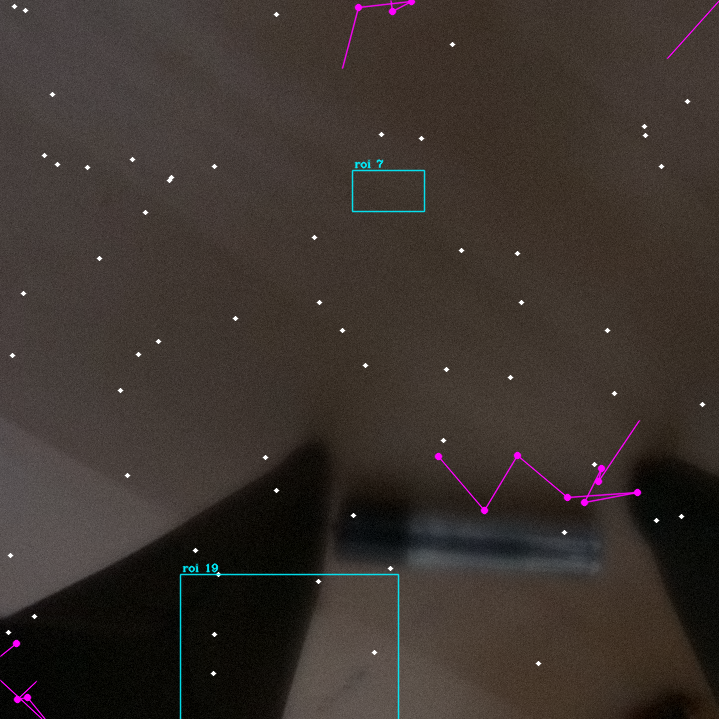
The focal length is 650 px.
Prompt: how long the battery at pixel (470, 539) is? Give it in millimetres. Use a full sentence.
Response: The maximum extent of the battery at pixel (470, 539) is roughly 42 millimeters.

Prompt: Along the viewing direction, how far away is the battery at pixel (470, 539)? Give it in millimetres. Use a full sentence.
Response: The range from the camera to the battery at pixel (470, 539) is 101 millimeters.

